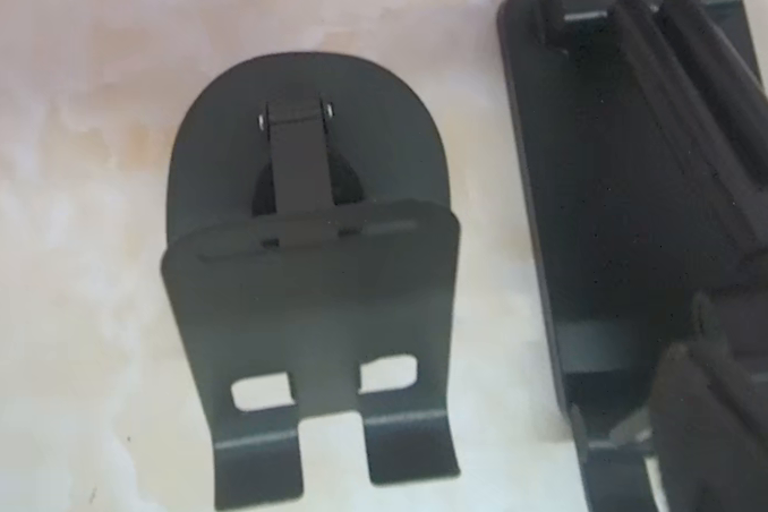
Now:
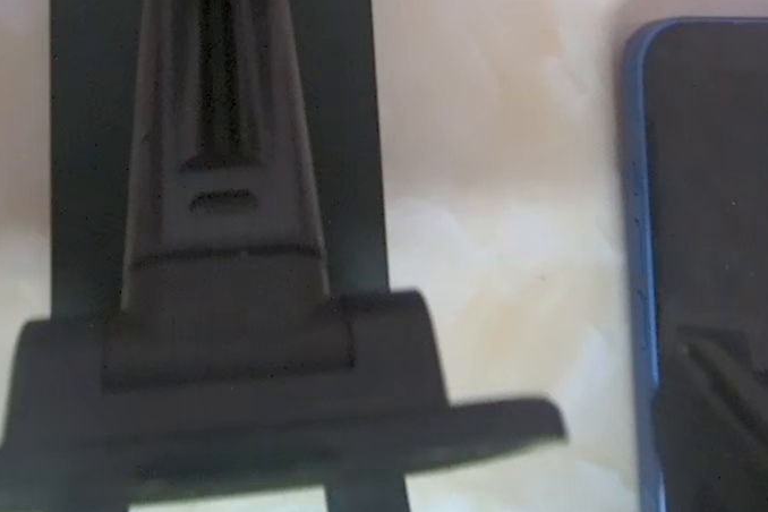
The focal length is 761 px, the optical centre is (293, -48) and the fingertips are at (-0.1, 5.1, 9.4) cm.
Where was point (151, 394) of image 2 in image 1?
out of view
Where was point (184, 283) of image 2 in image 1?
out of view
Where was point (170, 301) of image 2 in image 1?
out of view
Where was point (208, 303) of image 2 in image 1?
out of view
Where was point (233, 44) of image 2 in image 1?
[727, 104]
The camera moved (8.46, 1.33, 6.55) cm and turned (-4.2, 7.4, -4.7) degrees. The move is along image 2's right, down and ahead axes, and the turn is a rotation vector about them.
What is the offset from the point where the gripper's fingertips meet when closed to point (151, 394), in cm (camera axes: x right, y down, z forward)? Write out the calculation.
Match in image 1: out of view, so can't triangulate
Estimated depth ≈ 8.0 cm
Right of the camera ≈ -1.5 cm
Down from the camera ≈ 4.3 cm
From the fingertips = (right, down, depth) - fingertips = (-1.5, 4.3, 8.0) - (-0.1, 5.1, 9.4) = (-1.4, -0.8, -1.4) cm
Between the fingers? maybe
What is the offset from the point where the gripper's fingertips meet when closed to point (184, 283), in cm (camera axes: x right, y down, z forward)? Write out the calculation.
Match in image 1: out of view, so can't triangulate
Estimated depth ≈ 9.0 cm
Right of the camera ≈ -1.3 cm
Down from the camera ≈ 3.7 cm
From the fingertips = (right, down, depth) - fingertips = (-1.3, 3.7, 9.0) - (-0.1, 5.1, 9.4) = (-1.2, -1.4, -0.4) cm
Between the fingers? maybe
